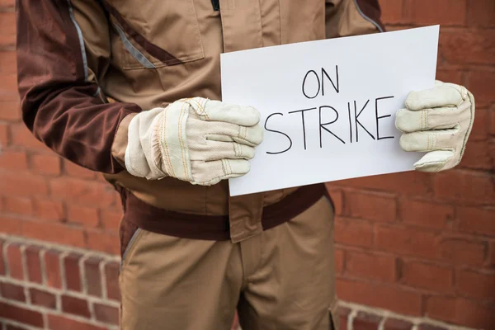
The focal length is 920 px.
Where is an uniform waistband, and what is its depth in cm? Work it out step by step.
Position in the image: (215, 222)
Edge pixels: (124, 220), (331, 202)
Size in pixels = √((331 - 124)² + (220 - 202)²) = 208 px
Actual size ≈ 33.3 cm
Distance = focal length · actual size / size in pixels = 920 · 33.3 / 208 = 147.3 cm
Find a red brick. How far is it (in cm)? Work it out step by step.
Position in the image: (393, 182)
Edge pixels: (332, 182), (431, 184)
Size in pixels = √((431 - 332)² + (184 - 182)²) = 99 px
Actual size ≈ 20.1 cm
Distance = focal length · actual size / size in pixels = 920 · 20.1 / 99 = 186.8 cm
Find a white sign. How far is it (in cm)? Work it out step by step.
Position in the image: (328, 105)
Edge pixels: (229, 181), (436, 63)
Size in pixels = √((436 - 229)² + (181 - 63)²) = 238 px
Actual size ≈ 35.5 cm
Distance = focal length · actual size / size in pixels = 920 · 35.5 / 238 = 137.2 cm
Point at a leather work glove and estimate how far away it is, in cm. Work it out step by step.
Position in the image: (194, 142)
Edge pixels: (126, 148), (261, 134)
Size in pixels = √((261 - 126)² + (148 - 134)²) = 136 px
Actual size ≈ 19.2 cm
Distance = focal length · actual size / size in pixels = 920 · 19.2 / 136 = 129.9 cm
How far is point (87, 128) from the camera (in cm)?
135.3
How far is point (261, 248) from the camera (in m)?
1.49
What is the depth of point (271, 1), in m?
1.40
